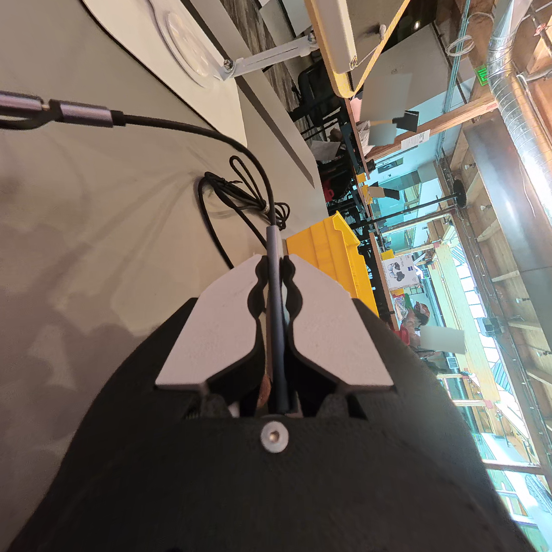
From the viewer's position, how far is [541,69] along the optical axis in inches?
123.32

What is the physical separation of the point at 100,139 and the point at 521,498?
7551 millimetres

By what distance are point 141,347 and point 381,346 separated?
0.076 metres

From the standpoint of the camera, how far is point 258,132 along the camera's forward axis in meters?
0.436

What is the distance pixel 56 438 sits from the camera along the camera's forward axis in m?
0.111

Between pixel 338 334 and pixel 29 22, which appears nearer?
pixel 338 334

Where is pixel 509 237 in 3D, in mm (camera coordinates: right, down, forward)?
(3392, -557, 3358)

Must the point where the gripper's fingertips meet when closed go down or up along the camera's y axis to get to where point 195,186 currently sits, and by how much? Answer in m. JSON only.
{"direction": "up", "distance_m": 0.085}

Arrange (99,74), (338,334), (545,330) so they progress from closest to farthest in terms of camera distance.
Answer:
(338,334) < (99,74) < (545,330)

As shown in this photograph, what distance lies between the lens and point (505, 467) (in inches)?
174.74

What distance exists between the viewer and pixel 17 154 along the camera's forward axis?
125mm

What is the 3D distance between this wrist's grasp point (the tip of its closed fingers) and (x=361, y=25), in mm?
336

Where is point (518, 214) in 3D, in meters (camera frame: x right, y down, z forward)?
(3.494, -0.893, 3.337)

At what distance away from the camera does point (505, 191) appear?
3.441 metres

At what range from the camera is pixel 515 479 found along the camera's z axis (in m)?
4.499

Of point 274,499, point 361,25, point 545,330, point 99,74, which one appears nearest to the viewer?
point 274,499

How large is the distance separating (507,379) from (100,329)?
715.1 centimetres

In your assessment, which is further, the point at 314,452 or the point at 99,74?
the point at 99,74

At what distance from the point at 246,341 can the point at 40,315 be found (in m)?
0.117

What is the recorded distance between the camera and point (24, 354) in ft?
0.357

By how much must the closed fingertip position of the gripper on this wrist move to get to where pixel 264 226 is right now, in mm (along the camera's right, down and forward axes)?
(-19, -67, 219)

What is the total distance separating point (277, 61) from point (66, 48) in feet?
0.792

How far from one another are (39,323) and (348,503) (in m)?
0.152

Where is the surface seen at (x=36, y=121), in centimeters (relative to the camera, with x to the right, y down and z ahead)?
(-8.3, -5.4, 8.0)

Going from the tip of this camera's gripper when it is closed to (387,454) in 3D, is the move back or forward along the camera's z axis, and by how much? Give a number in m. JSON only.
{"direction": "back", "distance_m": 0.096}

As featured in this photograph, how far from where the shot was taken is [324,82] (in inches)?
102.35

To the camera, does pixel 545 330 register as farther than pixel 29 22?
Yes
